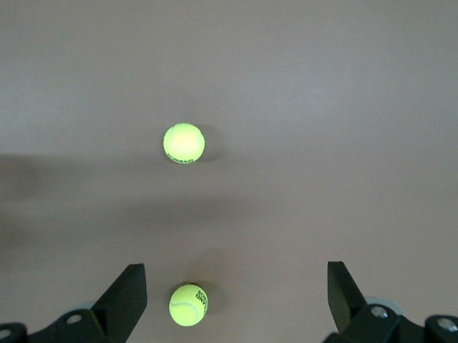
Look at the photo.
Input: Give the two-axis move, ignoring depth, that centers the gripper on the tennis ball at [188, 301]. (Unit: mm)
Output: left by 102, down by 229
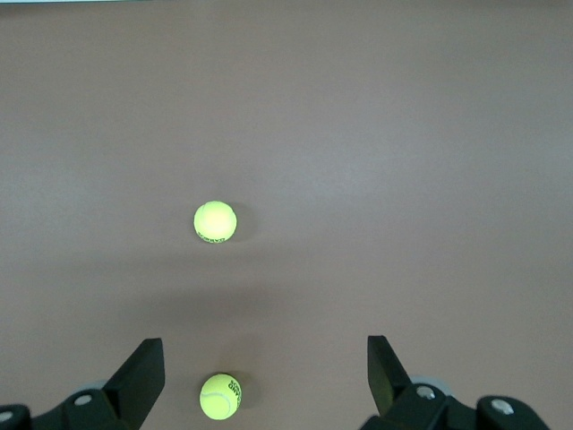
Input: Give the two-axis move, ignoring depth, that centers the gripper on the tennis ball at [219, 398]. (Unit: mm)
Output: left by 94, down by 268
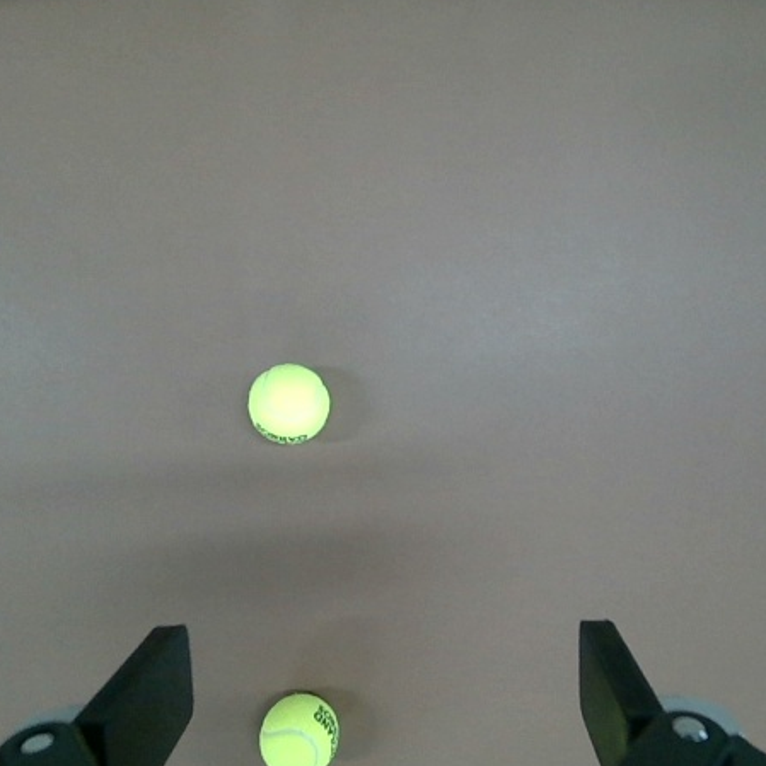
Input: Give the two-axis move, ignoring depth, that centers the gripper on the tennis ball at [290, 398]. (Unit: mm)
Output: left by 97, up by 13
